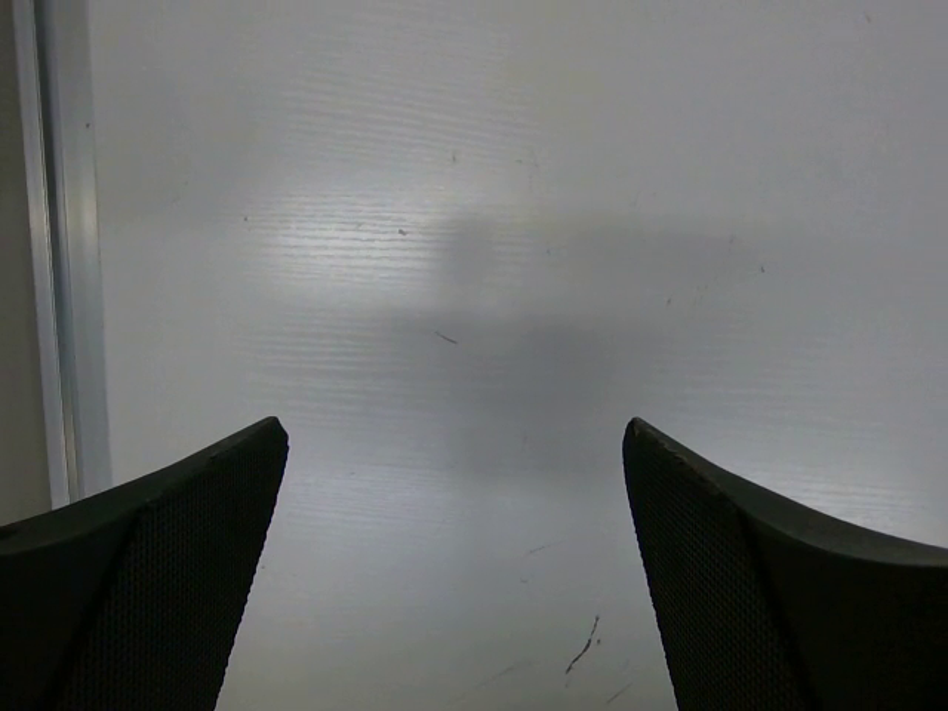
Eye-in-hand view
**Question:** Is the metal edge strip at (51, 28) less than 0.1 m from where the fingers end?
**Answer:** No.

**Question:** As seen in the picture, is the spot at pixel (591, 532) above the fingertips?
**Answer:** No.

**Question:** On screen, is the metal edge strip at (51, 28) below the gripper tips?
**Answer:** No.

